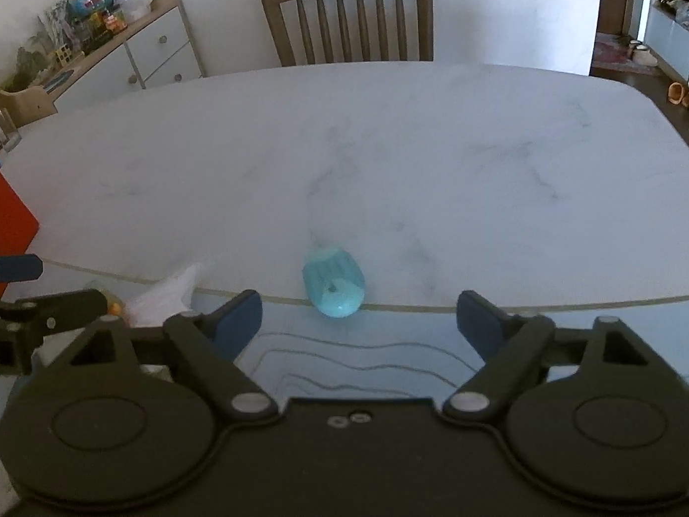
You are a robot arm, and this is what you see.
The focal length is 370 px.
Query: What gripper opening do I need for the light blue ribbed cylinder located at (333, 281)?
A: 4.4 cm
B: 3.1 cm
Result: B
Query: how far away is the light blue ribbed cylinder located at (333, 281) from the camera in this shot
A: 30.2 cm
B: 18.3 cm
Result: B
